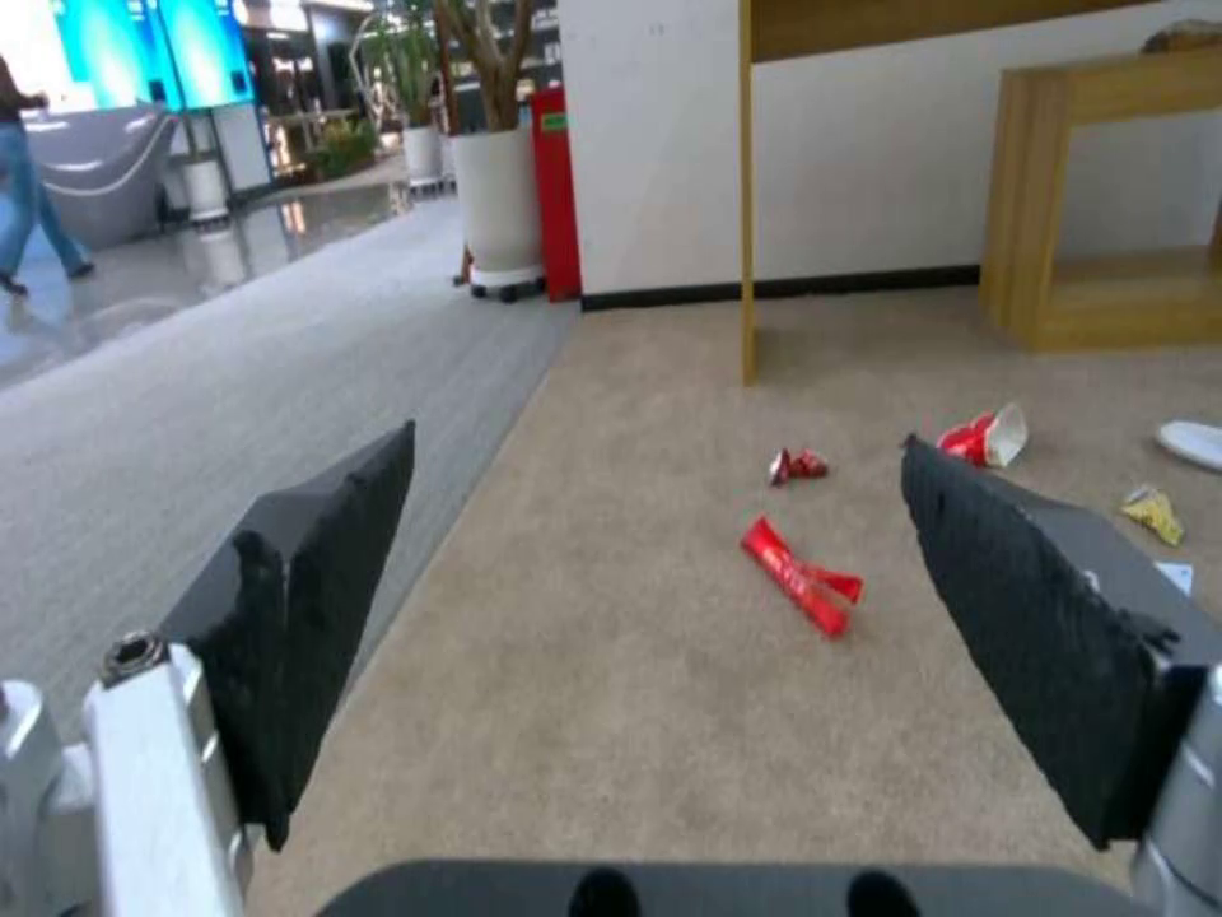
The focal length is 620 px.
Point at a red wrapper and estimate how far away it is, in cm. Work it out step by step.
Pixel: (761, 543)
Endpoints: (751, 529), (843, 631)
Apparent span = √((843 - 751)² + (631 - 529)²) = 137 px
True span ≈ 20.3 cm
Distance from the camera = focal length · true span / apparent span = 620 · 20.3 / 137 = 91.9 cm
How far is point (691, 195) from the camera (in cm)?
196.1
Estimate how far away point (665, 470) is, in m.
1.218
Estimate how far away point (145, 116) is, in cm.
565.3
